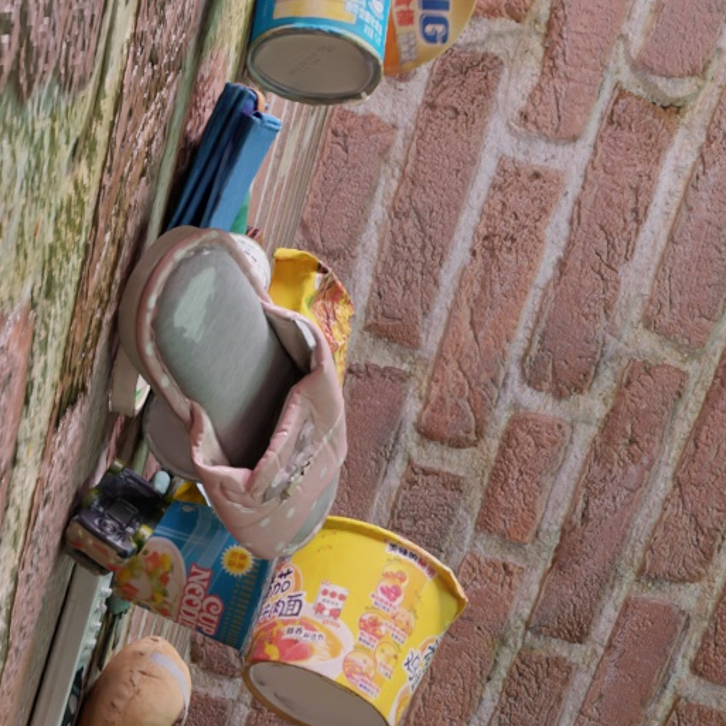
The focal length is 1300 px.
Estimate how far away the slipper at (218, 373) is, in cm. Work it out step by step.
Edges: (140, 260), (327, 514)
Actual size across the line of sight: about 17.8 cm
Apparent size = sqrt((327 - 140)^2 + (514 - 260)^2) = 315 px
Depth = focal length * actual size / apparent size = 1300 * 17.8 / 315 = 73.5 cm
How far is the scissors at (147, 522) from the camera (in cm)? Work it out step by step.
Edges: (169, 483), (109, 645)
Actual size across the line of sight: about 13.1 cm
Apparent size = sqrt((169 - 109)^2 + (645 - 483)^2) = 173 px
Depth = focal length * actual size / apparent size = 1300 * 13.1 / 173 = 98.4 cm
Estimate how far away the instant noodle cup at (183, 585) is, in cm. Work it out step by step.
Edges: (114, 572), (250, 634)
Actual size across the line of sight: about 10.0 cm
Apparent size = sqrt((250 - 114)^2 + (634 - 572)^2) = 149 px
Depth = focal length * actual size / apparent size = 1300 * 10.0 / 149 = 87.2 cm
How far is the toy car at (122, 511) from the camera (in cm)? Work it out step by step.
Edges: (142, 475), (85, 561)
Actual size across the line of sight: about 5.6 cm
Apparent size = sqrt((142 - 85)^2 + (561 - 475)^2) = 103 px
Depth = focal length * actual size / apparent size = 1300 * 5.6 / 103 = 70.7 cm
